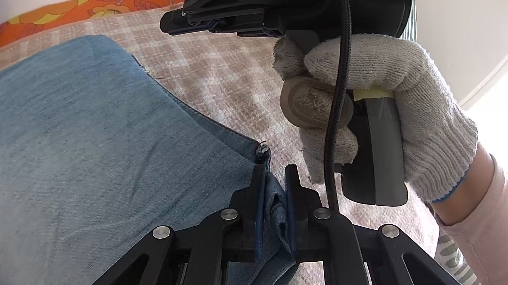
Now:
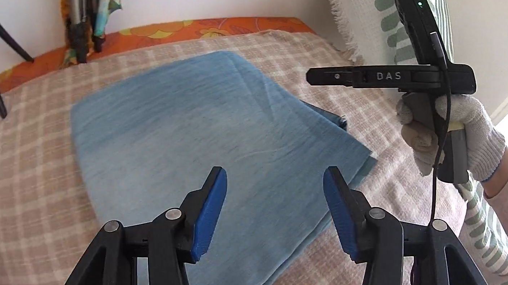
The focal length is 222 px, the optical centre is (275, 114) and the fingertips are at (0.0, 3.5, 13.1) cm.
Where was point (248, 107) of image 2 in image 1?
[90, 132]
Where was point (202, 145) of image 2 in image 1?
[21, 207]
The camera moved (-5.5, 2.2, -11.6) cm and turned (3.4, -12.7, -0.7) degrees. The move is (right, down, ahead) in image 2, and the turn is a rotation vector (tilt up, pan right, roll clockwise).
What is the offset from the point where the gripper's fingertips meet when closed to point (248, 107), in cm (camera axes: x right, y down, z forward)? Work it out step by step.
In image 1: (90, 132)
Lens distortion: too large to triangulate
Depth by eye ~ 22.8 cm
Right of the camera = (x - centre x) * depth / focal length = (248 - 275) * 22.8 / 222 = -2.8 cm
Down from the camera = (y - centre y) * depth / focal length = (107 - 114) * 22.8 / 222 = -0.7 cm
From the fingertips = (right, down, depth) - fingertips = (-2.8, -0.7, 22.8) - (0.0, 3.5, 13.1) = (-2.8, -4.2, 9.7) cm
Between the fingers? no
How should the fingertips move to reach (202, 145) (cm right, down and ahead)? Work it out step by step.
In image 1: (21, 207)
Lens distortion: too large to triangulate
Depth by eye ~ 18.5 cm
Right of the camera ~ -6.4 cm
Down from the camera ~ 2.8 cm
From the fingertips = (right, down, depth) - fingertips = (-6.4, 2.8, 18.5) - (0.0, 3.5, 13.1) = (-6.4, -0.7, 5.4) cm
Between the fingers? no
